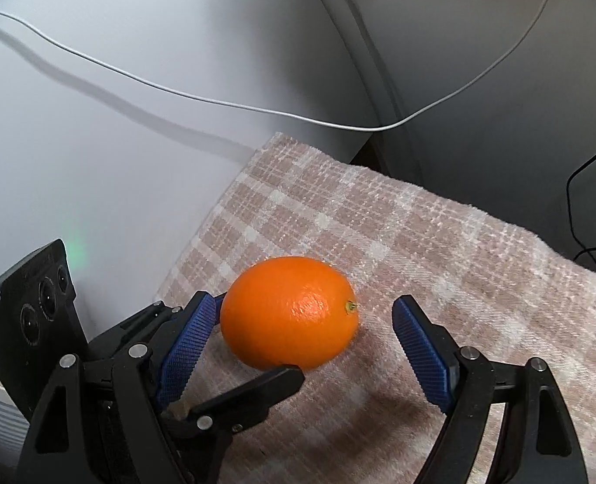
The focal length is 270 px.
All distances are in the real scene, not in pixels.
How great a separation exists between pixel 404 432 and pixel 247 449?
0.324ft

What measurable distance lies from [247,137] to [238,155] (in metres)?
0.021

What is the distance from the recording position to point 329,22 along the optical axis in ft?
0.741

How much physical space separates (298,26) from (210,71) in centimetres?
10.9

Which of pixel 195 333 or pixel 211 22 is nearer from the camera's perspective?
pixel 195 333

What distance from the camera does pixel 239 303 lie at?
117 millimetres

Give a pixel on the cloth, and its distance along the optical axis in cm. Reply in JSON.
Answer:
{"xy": [453, 264], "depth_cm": 12.8}

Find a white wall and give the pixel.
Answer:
(81,103)

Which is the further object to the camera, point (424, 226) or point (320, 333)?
point (424, 226)

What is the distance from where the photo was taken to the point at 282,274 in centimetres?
11.7

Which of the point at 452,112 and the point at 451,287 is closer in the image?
the point at 451,287

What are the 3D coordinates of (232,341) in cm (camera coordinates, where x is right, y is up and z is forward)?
(-3.1, -4.8, 12.0)

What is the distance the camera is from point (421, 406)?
0.349ft

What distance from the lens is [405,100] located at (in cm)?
27.9

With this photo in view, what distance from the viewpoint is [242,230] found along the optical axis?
0.706ft

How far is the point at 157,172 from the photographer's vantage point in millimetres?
205

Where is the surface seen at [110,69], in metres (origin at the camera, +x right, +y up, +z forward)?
(-0.143, 0.127, 0.134)

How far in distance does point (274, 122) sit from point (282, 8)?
0.125 metres

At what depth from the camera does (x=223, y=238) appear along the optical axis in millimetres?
222
